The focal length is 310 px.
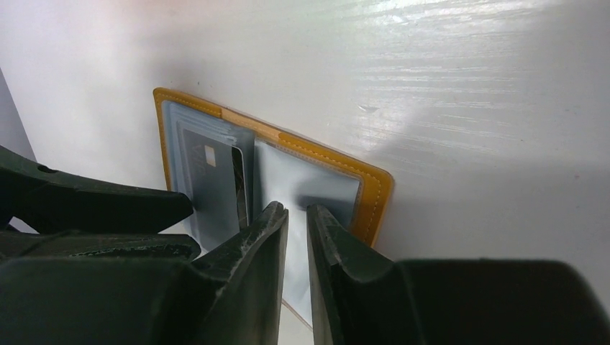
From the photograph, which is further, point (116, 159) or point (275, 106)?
point (116, 159)

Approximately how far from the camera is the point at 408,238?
130 millimetres

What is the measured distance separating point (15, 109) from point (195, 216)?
0.49 meters

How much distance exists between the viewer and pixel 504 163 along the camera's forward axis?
0.326 feet

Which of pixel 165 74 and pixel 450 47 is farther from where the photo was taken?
pixel 165 74

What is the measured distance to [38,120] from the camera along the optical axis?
41.8 centimetres

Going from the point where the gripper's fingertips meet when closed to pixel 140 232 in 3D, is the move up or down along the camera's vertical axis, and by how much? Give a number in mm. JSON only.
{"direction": "down", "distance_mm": 21}

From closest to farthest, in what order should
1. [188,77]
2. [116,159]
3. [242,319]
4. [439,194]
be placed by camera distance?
1. [242,319]
2. [439,194]
3. [188,77]
4. [116,159]

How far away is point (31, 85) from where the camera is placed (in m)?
0.38

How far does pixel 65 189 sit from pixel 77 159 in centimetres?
24.4

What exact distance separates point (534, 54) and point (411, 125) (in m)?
0.04

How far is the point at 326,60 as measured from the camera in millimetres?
127

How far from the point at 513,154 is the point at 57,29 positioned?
367mm

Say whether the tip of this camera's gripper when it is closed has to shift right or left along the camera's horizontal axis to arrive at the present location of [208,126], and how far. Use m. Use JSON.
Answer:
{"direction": "left", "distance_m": 0.051}

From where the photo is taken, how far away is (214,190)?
0.621 ft

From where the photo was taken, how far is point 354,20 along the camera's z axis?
11.4 centimetres

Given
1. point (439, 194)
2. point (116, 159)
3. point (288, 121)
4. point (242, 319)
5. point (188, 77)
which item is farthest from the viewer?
point (116, 159)

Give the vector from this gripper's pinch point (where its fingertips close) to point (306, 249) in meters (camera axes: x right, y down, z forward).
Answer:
(0.005, 0.024, 0.016)

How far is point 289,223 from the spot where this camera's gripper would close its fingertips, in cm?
2.1

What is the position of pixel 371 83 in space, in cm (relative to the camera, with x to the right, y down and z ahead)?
(2.6, -3.4, 11.8)

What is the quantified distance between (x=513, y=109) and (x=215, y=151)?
0.14 m

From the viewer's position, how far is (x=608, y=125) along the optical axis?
0.08 meters

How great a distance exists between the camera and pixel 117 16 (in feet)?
0.69

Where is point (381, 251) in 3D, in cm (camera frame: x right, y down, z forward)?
(3.6, 3.6, 14.0)

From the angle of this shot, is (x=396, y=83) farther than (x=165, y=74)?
No

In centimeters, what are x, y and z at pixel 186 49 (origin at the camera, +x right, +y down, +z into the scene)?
(-6.7, -7.0, 17.8)

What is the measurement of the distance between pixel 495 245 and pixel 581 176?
34 millimetres
